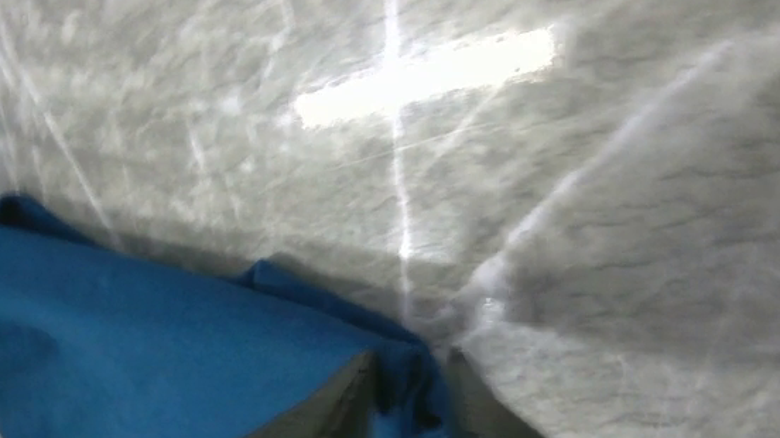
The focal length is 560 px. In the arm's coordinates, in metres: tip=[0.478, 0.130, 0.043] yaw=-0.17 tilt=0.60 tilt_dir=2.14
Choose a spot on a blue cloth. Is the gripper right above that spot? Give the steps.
Blue cloth: at (133, 362)
Where the gripper would land: (449, 322)
Error right in the picture ≈ -0.120 m
Error up in the picture ≈ -0.032 m
Picture right, in the arm's axes = (cos(yaw), sin(yaw)) = (cos(-0.17), sin(-0.17)) = (0.986, -0.169)
Picture up, in the arm's axes = (-sin(yaw), cos(yaw)) = (0.169, 0.986)
Move = error right × picture right + error up × picture up = -0.120 × (0.986, -0.169) + (-0.032) × (0.169, 0.986) = (-0.124, -0.011) m
Goal = tip + move = (0.478, 0.130) + (-0.124, -0.011) = (0.354, 0.119) m
Length of the move = √((-0.124)² + (-0.011)²) = 0.124 m
Lined up (within 0.02 m)? 0.124 ≥ 0.02, so no
